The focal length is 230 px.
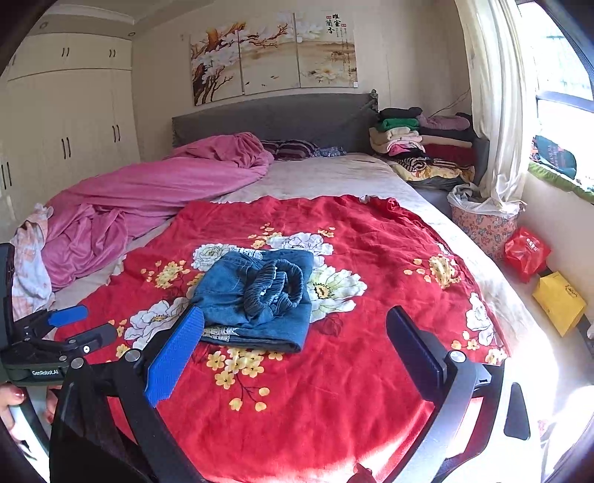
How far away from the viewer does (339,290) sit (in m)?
0.387

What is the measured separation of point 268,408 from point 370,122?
7.424ft

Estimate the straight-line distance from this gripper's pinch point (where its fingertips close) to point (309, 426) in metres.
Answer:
0.173

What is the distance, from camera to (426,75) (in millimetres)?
1653

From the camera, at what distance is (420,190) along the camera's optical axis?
149.2cm

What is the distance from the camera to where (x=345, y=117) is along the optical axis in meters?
1.878

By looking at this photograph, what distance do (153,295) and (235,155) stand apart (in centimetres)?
102.2

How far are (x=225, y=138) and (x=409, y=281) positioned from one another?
4.441ft

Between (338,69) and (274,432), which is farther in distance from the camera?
(338,69)

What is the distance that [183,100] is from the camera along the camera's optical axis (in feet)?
6.672

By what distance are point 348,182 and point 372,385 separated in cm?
96.3

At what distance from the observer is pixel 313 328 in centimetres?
30.6

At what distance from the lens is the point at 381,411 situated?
0.623ft

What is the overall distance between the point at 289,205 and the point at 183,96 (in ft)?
7.837

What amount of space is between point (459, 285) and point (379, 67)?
243.5 centimetres

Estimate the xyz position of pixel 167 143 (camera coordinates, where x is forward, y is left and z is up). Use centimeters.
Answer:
(228.4, 155.3, 123.8)

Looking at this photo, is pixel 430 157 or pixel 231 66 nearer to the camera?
pixel 430 157

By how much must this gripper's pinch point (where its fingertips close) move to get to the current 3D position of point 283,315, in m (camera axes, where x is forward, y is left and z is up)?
(0.196, 0.017, -0.069)

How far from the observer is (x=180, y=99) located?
2029 mm

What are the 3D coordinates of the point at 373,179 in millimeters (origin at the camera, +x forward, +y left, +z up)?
(1075, -400, 329)

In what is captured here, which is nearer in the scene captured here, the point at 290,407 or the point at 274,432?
the point at 274,432

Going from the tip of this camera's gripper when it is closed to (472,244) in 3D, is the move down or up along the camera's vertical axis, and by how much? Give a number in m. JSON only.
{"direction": "up", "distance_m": 0.037}

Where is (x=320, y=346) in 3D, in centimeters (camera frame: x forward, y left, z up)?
(28.4, -3.4, -13.7)

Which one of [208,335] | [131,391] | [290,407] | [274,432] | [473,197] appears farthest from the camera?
[473,197]

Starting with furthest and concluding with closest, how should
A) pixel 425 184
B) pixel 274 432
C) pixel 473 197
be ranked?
pixel 425 184 > pixel 473 197 > pixel 274 432

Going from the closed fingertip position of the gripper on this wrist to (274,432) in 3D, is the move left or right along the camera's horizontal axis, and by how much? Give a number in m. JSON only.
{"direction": "left", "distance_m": 0.023}

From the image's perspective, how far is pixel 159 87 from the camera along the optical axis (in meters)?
1.935
